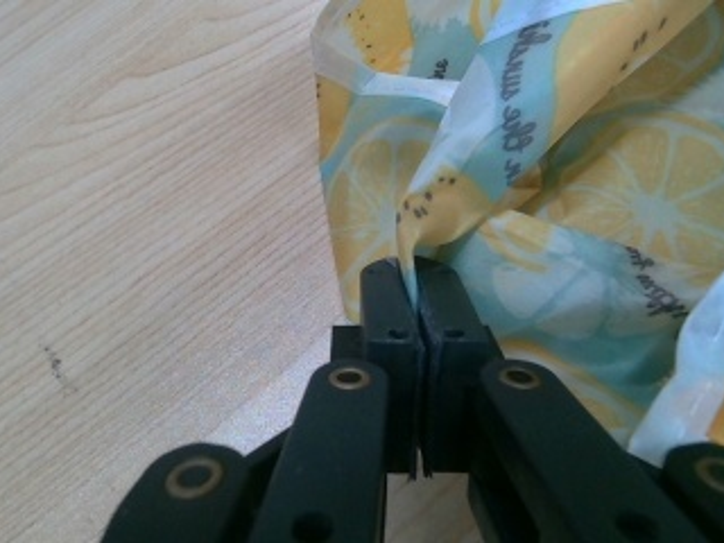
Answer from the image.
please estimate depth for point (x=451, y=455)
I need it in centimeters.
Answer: The camera is 7.8 centimeters from point (x=451, y=455).
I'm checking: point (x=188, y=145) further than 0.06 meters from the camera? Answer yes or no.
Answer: yes
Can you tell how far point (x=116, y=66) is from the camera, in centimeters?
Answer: About 15.4 centimeters.
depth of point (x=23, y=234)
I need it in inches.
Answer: The depth is 5.5 inches.
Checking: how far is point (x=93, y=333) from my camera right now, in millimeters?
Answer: Close to 126 millimeters.
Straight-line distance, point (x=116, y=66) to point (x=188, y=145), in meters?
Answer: Approximately 0.043 meters.
